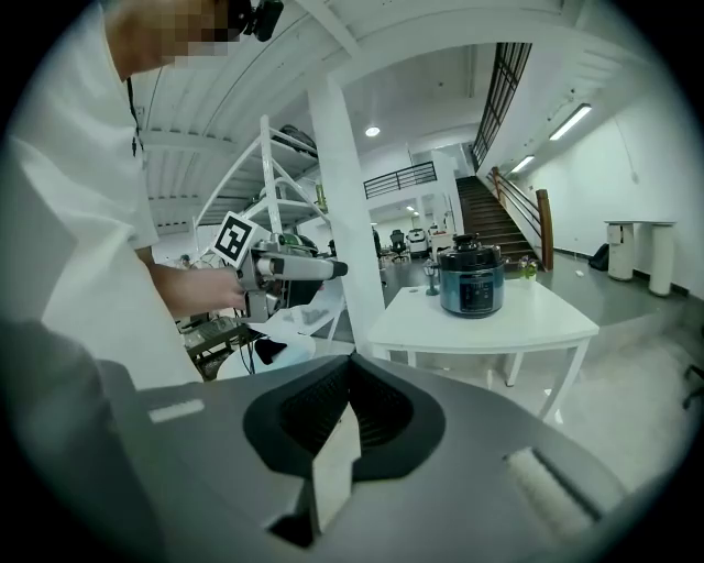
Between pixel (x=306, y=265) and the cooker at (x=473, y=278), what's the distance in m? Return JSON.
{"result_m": 0.52}

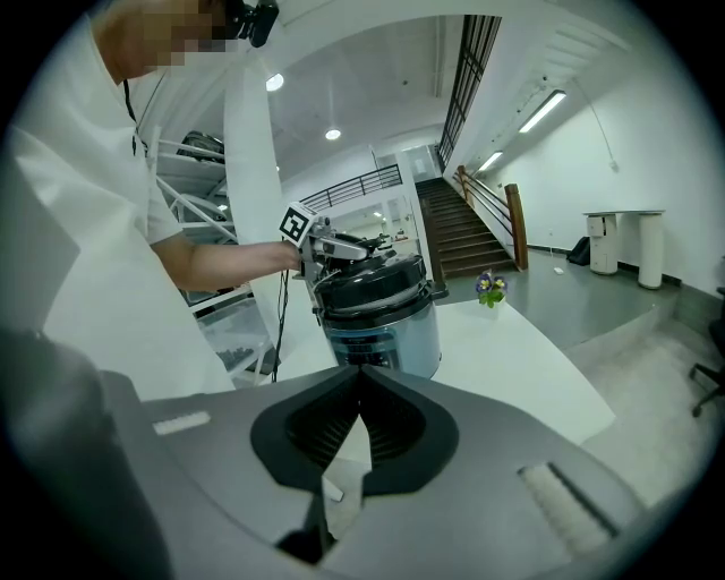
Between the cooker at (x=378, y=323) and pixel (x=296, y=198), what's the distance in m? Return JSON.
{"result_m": 7.81}

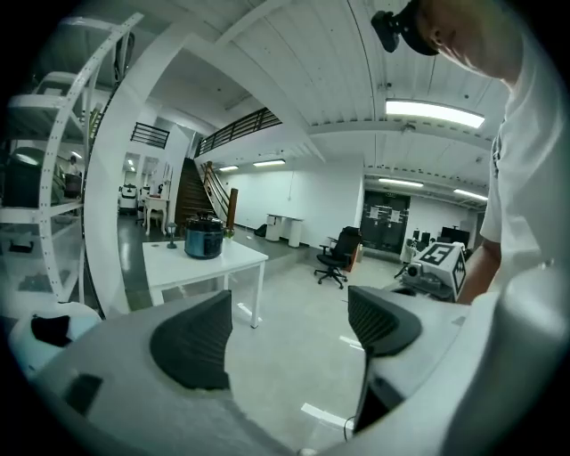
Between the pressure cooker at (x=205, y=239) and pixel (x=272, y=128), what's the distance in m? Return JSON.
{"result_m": 3.20}

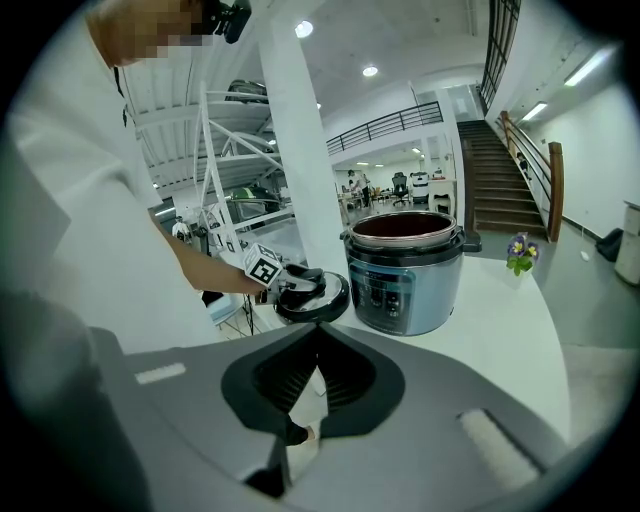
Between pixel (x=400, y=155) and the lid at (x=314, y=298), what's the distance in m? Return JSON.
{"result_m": 7.34}

